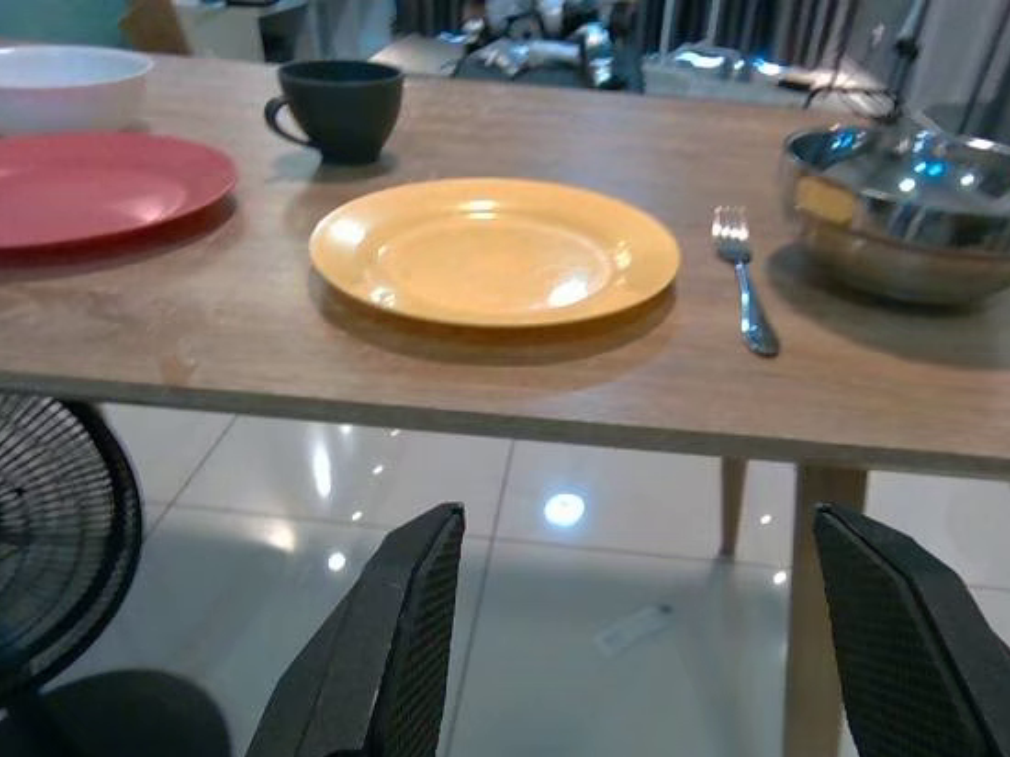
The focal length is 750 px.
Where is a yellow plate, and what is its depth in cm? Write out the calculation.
Pixel: (487, 252)
Edge pixels: (311, 252), (678, 252)
Apparent span = 678 - 311 = 367 px
Actual span ≈ 20.1 cm
Distance from the camera = focal length × actual span / apparent span = 750 × 20.1 / 367 = 41.1 cm
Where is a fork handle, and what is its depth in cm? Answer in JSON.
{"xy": [761, 338], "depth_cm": 37.2}
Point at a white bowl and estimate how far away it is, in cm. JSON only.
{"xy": [21, 105], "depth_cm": 52.4}
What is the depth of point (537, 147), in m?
0.631
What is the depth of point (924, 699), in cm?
7.1
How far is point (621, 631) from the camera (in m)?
1.090
